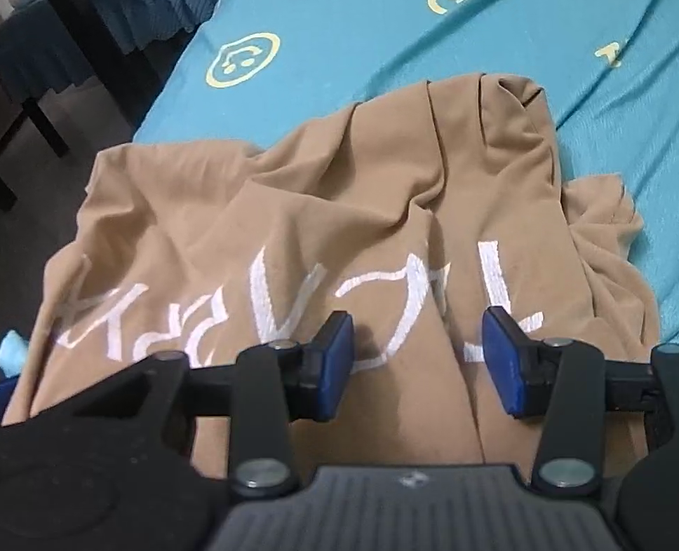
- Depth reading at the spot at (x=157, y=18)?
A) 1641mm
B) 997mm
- B
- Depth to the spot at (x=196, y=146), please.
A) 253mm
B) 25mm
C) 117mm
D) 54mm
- A
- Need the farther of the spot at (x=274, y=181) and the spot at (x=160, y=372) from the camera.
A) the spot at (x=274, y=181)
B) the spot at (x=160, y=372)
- A
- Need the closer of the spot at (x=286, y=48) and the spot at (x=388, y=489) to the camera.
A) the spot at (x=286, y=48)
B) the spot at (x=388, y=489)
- B
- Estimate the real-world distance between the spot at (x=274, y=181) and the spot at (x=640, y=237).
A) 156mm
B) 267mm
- A
